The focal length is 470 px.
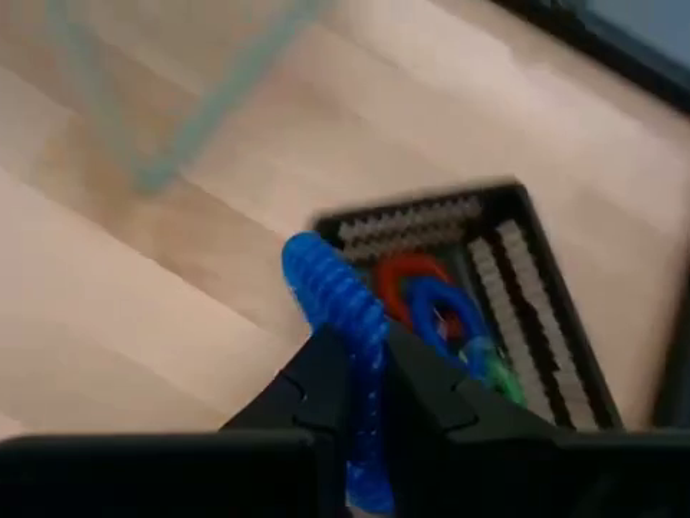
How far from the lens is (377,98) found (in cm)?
29.9

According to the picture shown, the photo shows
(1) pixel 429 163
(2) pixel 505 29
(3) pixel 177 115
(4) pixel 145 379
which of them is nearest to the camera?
(4) pixel 145 379

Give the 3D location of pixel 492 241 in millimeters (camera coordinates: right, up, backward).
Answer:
(79, 10, -255)

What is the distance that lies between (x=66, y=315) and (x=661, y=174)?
1.259ft

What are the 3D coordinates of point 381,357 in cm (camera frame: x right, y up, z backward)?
(0.7, -1.8, -8.8)

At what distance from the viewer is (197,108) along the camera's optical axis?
0.27m

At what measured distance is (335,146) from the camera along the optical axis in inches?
11.08

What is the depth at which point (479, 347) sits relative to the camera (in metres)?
0.24

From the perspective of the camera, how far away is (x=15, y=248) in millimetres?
221

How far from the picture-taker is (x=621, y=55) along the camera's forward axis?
0.35 meters

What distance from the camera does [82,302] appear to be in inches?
8.72

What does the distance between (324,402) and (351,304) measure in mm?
33

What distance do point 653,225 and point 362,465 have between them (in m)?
0.31

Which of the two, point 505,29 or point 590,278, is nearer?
point 590,278

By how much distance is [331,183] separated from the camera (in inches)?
10.75

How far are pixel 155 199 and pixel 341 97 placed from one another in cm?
13.0

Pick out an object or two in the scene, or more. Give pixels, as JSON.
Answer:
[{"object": "blue clip ring", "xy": [341, 321]}]

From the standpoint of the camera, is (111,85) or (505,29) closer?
(111,85)
